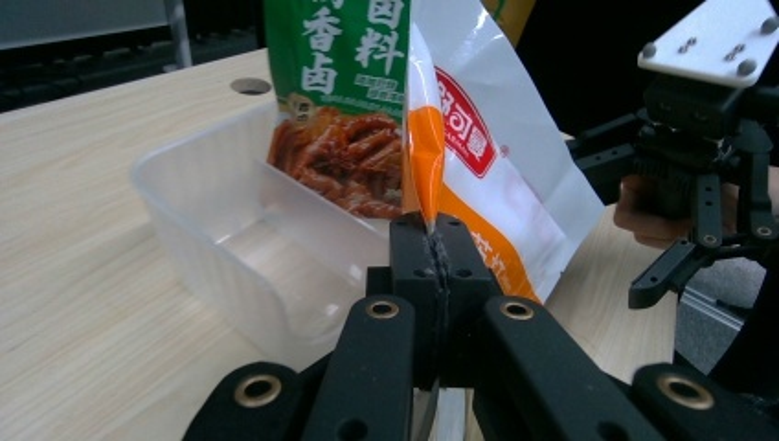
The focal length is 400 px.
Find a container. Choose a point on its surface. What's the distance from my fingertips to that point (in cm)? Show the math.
Where the fingertips would meet: at (423, 247), depth ~ 11.4 cm
Container: at (270, 252), depth ~ 30.9 cm
Ahead = object depth - fingertip depth = 30.9 - 11.4 = 19.5 cm
Right of the fingertips ~ -10.1 cm
Down from the fingertips ~ 1.7 cm
Distance = sqrt(ahead**2 + right**2 + down**2) = sqrt(19.5**2 + (-10.1)**2 + 1.7**2) = 22.0 cm
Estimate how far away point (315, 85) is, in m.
0.268
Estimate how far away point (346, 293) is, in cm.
29.3
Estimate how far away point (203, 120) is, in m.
0.427
